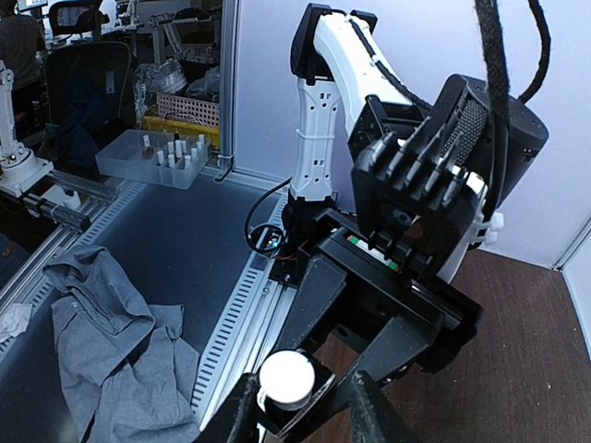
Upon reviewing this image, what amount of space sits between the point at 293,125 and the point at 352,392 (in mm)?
666

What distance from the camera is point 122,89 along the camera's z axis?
1056mm

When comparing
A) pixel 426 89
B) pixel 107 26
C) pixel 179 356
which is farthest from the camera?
pixel 107 26

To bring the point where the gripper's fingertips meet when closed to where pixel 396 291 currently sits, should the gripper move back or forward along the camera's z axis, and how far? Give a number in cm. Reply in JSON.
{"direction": "forward", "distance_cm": 3.8}

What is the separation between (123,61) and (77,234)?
2.690 feet

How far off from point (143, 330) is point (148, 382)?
0.269 feet

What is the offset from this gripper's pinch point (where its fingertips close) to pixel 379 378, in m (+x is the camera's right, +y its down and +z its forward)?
(0.030, 0.008, 0.018)

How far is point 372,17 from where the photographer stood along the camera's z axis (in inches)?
13.92

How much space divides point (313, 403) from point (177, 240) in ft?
1.85

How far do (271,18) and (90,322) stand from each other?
25.26 inches

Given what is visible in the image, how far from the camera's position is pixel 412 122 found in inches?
9.48

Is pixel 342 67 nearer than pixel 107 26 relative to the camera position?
Yes

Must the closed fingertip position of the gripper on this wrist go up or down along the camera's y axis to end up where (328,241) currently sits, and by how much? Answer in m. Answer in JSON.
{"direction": "up", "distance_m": 0.044}

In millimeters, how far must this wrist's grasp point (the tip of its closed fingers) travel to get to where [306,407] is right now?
12

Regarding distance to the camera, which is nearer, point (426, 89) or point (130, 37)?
point (426, 89)

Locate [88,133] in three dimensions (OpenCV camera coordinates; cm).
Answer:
(-81.5, -33.2, 98.7)

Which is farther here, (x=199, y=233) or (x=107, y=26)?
(x=107, y=26)

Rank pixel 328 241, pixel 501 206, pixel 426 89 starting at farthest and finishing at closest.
pixel 501 206 > pixel 426 89 > pixel 328 241

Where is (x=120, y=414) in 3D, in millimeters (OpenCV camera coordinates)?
(-216, 235, 283)

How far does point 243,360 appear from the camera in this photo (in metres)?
0.44

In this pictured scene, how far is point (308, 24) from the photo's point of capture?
33.9cm

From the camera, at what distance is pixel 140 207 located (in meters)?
0.66

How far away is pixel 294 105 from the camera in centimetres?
66.4

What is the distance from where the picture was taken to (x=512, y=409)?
39.5 centimetres

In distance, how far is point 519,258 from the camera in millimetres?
756

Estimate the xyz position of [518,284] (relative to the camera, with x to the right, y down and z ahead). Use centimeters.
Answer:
(53.3, 15.9, 62.4)

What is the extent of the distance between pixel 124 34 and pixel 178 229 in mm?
3818
